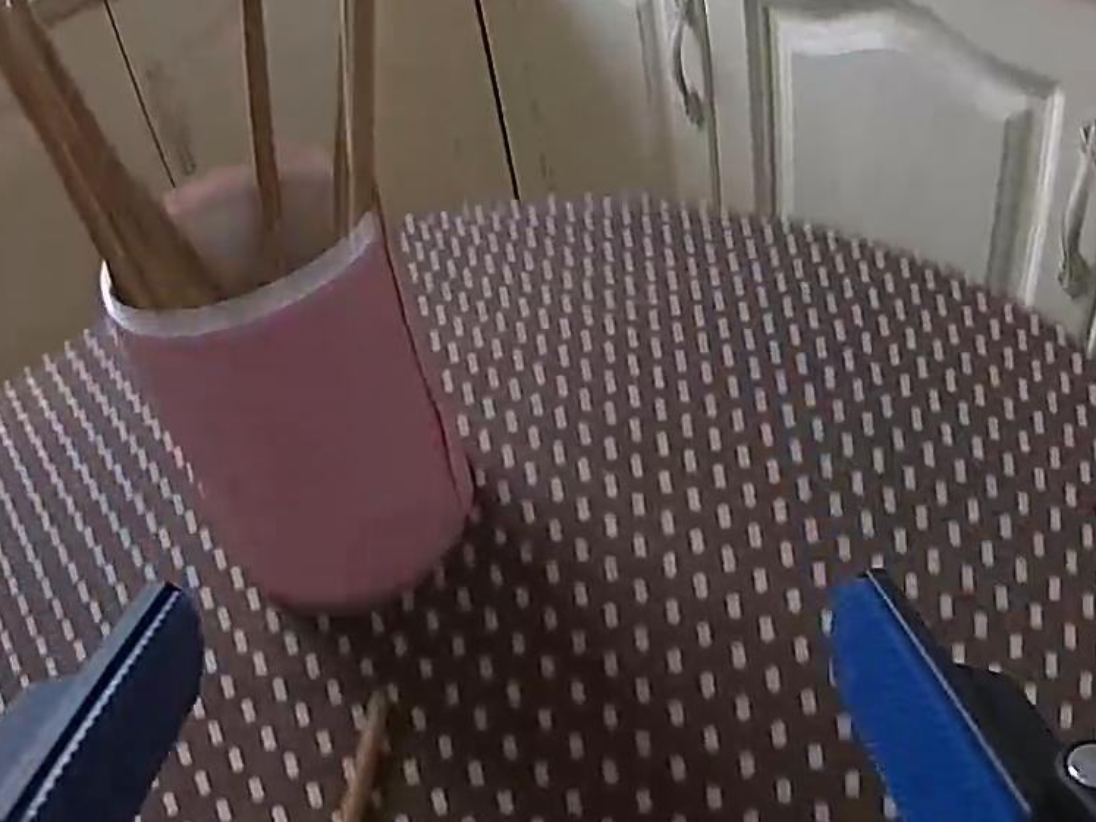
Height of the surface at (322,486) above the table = 51 millimeters.
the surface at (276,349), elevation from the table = 99 millimeters.
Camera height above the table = 220 millimeters.
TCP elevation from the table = 112 millimeters.
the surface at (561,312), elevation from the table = 0 millimeters.
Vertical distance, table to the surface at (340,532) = 33 millimeters.
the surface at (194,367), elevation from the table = 99 millimeters.
